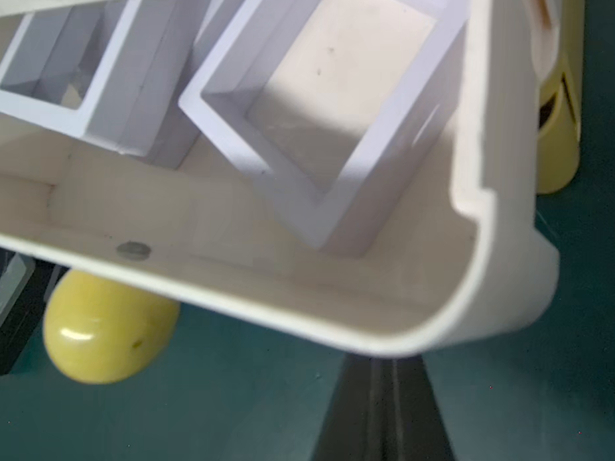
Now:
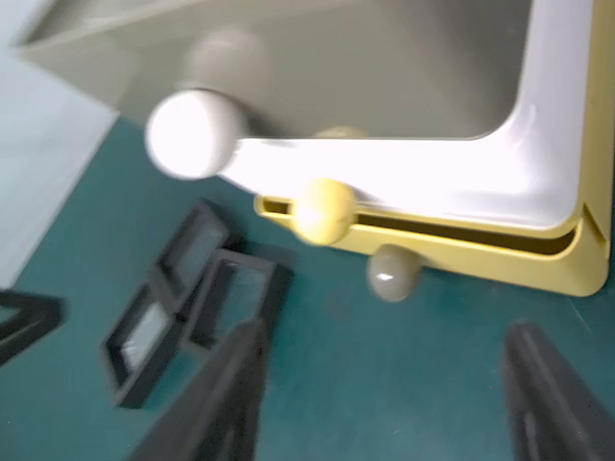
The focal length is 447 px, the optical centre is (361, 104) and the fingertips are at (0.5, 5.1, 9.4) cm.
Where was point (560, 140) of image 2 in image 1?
out of view
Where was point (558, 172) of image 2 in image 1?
[536, 11]
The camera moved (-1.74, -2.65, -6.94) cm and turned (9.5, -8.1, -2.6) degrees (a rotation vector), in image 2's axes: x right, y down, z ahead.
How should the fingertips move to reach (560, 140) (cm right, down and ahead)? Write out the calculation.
In image 1: out of view, so can't triangulate
Depth ≈ 15.4 cm
Right of the camera = (x - centre x) × depth / focal length = (560 - 361) × 15.4 / 447 = 6.9 cm
Down from the camera = (y - centre y) × depth / focal length = (140 - 104) × 15.4 / 447 = 1.2 cm
From the fingertips = (right, down, depth) - fingertips = (6.9, 1.2, 15.4) - (0.5, 5.1, 9.4) = (6.4, -3.9, 6.0) cm
Is that point where the fingertips would close? no
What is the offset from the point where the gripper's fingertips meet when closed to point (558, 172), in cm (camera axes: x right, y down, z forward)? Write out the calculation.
In image 1: (536, 11)
Lens distortion: small, but non-square pixels can throw off triangulation
Depth ≈ 15.3 cm
Right of the camera = (x - centre x) × depth / focal length = (558 - 361) × 15.3 / 447 = 6.7 cm
Down from the camera = (y - centre y) × depth / focal length = (172 - 104) × 15.3 / 447 = 2.3 cm
From the fingertips = (right, down, depth) - fingertips = (6.7, 2.3, 15.3) - (0.5, 5.1, 9.4) = (6.2, -2.8, 5.9) cm
Is that point where the fingertips would close? no
